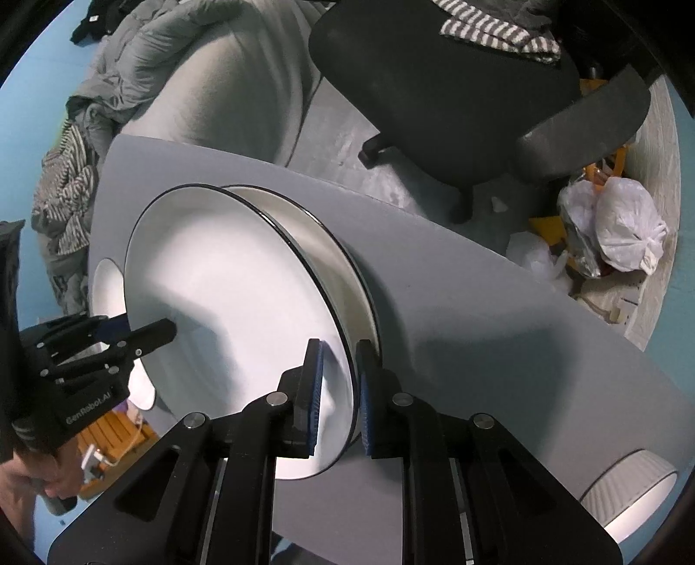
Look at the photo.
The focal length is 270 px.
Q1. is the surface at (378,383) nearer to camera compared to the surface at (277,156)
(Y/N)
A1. Y

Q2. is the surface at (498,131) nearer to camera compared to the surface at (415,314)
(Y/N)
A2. N

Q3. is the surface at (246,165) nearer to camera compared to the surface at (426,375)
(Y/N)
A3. N

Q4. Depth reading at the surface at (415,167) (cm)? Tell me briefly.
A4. Estimated at 74.1 centimetres.

